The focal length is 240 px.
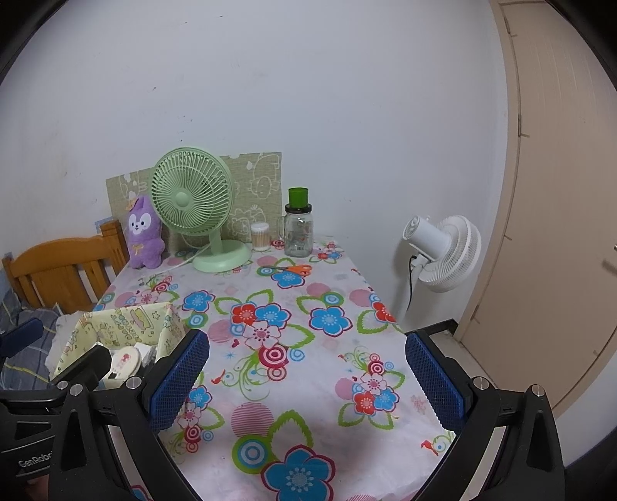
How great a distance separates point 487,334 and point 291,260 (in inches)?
46.96

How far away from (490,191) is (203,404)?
52.03 inches

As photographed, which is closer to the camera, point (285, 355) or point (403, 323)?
point (285, 355)

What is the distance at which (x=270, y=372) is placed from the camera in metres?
0.337

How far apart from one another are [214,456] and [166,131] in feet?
2.543

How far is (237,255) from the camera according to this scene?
63.5 centimetres

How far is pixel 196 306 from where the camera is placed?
18.45 inches

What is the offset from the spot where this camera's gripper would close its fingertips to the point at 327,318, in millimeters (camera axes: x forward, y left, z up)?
(319, -40, -68)

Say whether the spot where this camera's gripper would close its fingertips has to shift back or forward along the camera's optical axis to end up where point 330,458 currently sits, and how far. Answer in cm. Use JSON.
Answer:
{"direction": "forward", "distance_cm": 8.6}

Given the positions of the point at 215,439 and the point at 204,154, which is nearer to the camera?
the point at 215,439

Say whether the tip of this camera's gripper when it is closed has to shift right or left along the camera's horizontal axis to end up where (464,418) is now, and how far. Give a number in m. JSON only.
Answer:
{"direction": "right", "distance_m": 0.052}

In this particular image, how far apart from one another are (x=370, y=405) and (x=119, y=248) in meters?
0.826

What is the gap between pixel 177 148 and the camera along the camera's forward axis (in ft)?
1.352

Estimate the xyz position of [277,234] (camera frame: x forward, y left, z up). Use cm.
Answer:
(77.7, 9.3, 9.8)

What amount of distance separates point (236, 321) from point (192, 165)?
1.101 feet

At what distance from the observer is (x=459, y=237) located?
0.665 m

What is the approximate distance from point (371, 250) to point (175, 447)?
850 millimetres

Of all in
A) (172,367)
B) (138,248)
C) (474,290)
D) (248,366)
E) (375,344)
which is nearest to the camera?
(172,367)

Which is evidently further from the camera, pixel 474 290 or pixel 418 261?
pixel 474 290

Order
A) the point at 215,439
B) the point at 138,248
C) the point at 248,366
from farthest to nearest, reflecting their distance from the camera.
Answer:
the point at 138,248 → the point at 248,366 → the point at 215,439

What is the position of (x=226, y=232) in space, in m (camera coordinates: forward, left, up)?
(0.736, 0.256, 0.102)

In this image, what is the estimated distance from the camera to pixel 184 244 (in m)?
0.715

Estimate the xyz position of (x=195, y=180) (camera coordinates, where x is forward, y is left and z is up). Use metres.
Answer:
(0.434, 0.230, 0.174)

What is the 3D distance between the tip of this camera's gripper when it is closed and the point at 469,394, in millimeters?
90

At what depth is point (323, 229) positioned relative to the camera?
80.2 centimetres

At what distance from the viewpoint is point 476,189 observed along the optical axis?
2.759ft

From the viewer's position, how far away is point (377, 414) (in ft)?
0.878
